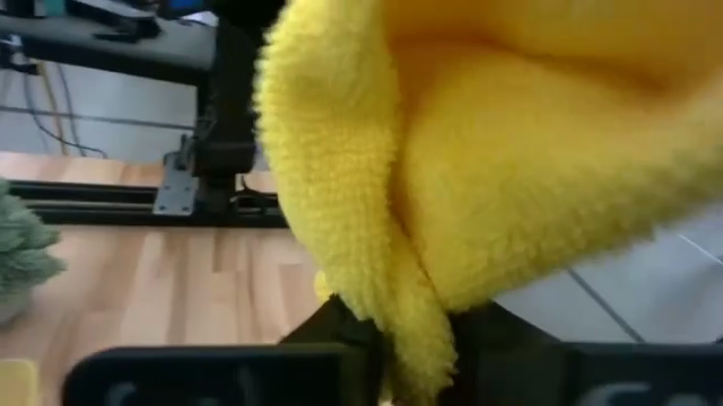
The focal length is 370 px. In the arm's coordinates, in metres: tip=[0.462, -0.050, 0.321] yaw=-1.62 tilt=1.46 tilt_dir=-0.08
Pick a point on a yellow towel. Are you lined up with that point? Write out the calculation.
Yellow towel: pixel (420, 327)
Where the gripper would land if lowered straight down: (398, 270)
Error right in the image ≈ -0.002 m
Error up in the image ≈ -0.037 m
Image right, in the arm's axes = (cos(yaw), sin(yaw)) = (cos(-1.62), sin(-1.62)) = (-0.049, -0.999)
Image up, in the arm's axes = (-sin(yaw), cos(yaw)) = (0.999, -0.049)
Move = error right × image right + error up × image up = -0.002 × (-0.049, -0.999) + (-0.037) × (0.999, -0.049) = (-0.037, 0.004) m
Target = tip + move = (0.462, -0.050) + (-0.037, 0.004) = (0.425, -0.046) m
Length of the move = √((-0.037)² + 0.004²) = 0.037 m
Lined up (within 0.02 m)? 0.037 ≥ 0.02, so no
